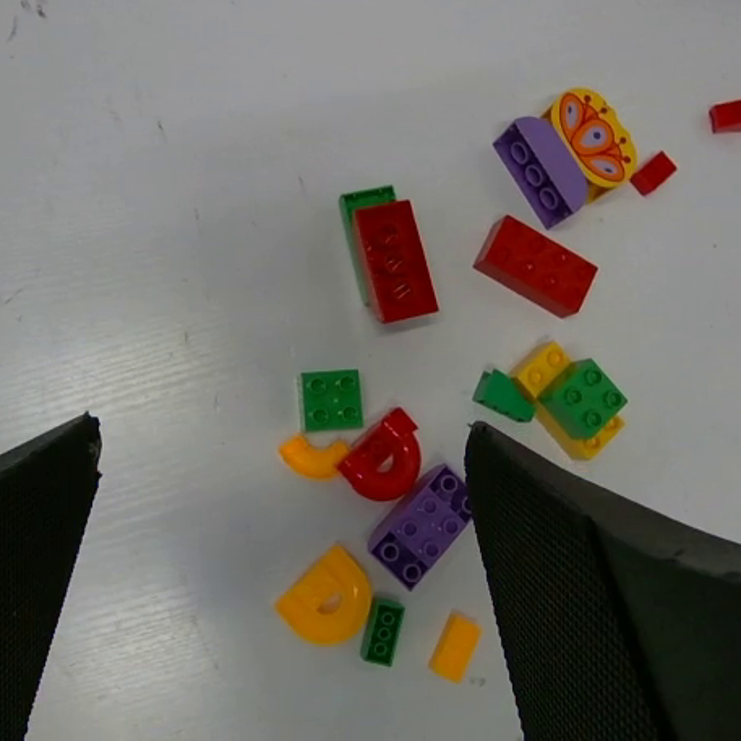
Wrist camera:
Which of the yellow arch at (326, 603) or the green brick at (333, 401) sits with a smaller gap to the image's upper border?
A: the green brick
B: the yellow arch
A: the green brick
Would the green square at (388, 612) have a smaller row number than the green brick at (333, 401) in an image array where row 0 is the top?
A: no
B: yes
A: no
